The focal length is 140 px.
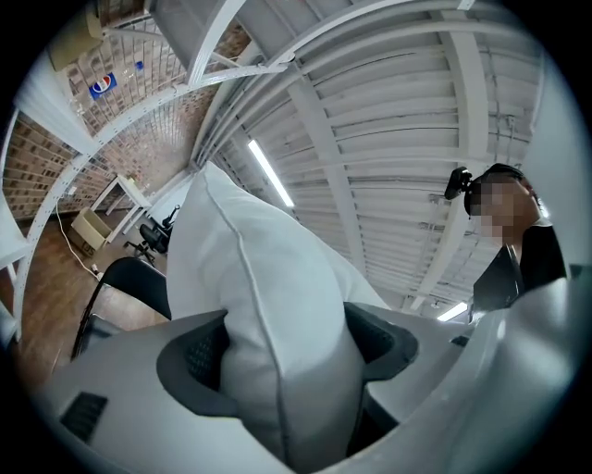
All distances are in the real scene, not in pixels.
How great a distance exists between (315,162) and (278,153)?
0.804m

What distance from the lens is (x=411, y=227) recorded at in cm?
184.3

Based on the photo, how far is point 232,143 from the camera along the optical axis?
2.935 m

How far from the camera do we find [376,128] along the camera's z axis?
1254 millimetres

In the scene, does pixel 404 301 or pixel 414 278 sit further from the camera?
pixel 404 301

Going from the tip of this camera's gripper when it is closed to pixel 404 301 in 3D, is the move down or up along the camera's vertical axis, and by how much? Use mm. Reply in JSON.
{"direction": "down", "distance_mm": 1946}

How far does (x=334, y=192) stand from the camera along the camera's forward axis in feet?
6.416

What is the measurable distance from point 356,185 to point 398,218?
0.849 m

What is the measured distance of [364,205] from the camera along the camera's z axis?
214.6 centimetres

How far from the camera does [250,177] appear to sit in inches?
141.18

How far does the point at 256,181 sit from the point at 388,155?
3.119 meters

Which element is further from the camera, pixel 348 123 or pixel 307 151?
pixel 307 151

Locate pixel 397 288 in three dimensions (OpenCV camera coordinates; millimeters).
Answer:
(2698, 1491, 3174)

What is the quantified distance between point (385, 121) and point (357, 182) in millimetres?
931

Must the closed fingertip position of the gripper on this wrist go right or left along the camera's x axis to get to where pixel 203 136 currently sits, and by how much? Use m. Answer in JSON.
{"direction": "left", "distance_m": 2.164}

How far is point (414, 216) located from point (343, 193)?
44.32 inches

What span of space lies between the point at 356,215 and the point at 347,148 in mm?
1166

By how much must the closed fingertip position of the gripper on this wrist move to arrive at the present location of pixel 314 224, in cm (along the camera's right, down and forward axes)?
(40.4, -27.9, 336.4)

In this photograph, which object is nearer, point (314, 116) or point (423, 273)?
point (314, 116)

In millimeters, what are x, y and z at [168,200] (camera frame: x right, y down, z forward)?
(-4211, -1081, 3551)

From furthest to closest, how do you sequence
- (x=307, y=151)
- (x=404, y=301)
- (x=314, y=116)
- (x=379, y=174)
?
(x=404, y=301) > (x=307, y=151) > (x=379, y=174) > (x=314, y=116)

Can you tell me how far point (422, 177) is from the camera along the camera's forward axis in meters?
1.289

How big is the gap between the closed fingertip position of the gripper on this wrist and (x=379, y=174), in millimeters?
2063

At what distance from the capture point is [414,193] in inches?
58.59

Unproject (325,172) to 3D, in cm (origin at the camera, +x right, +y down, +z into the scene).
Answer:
(37.4, -82.8, 179.3)

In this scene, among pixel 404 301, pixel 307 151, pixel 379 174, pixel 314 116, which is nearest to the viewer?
pixel 314 116

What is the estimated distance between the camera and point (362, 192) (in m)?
2.013
